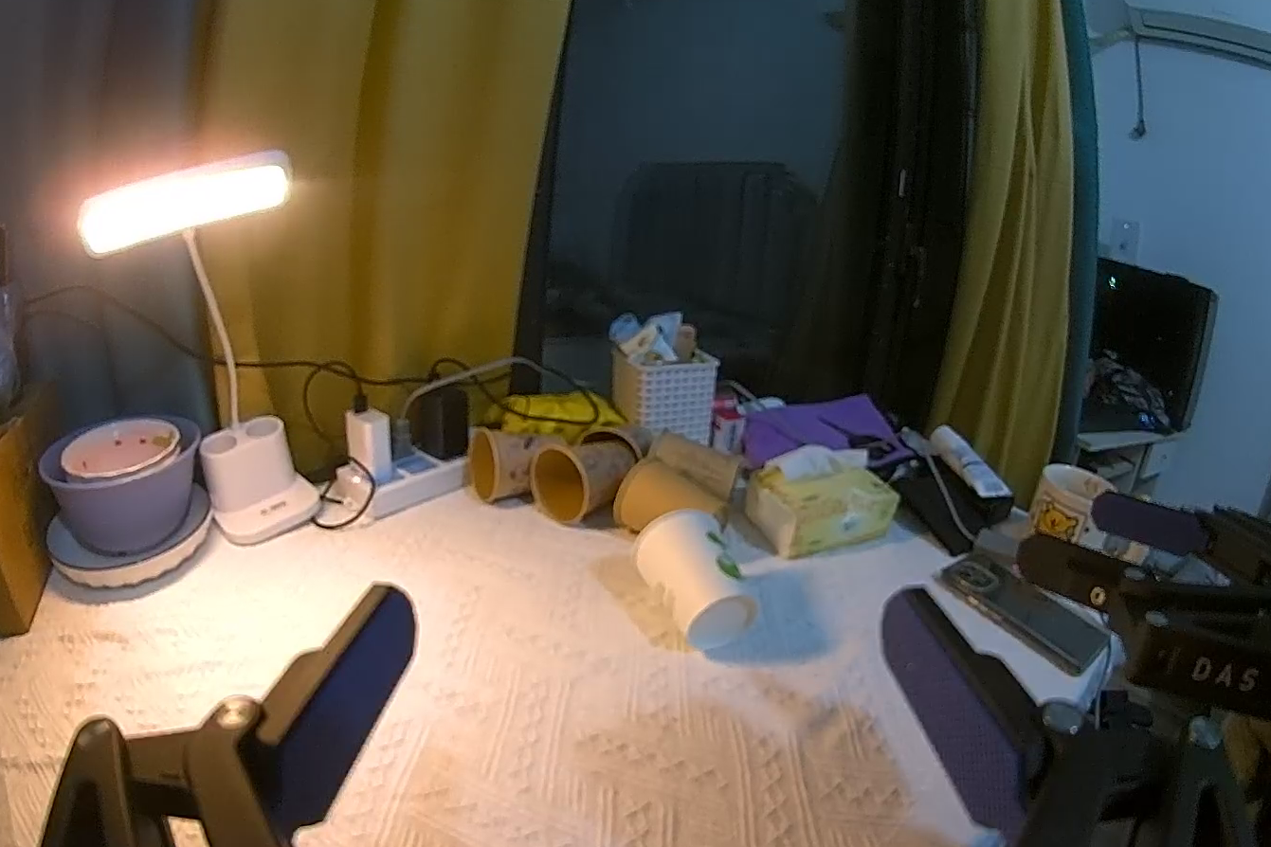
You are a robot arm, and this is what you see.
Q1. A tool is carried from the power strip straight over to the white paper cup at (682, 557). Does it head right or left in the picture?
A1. right

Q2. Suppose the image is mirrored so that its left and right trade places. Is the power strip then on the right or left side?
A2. right

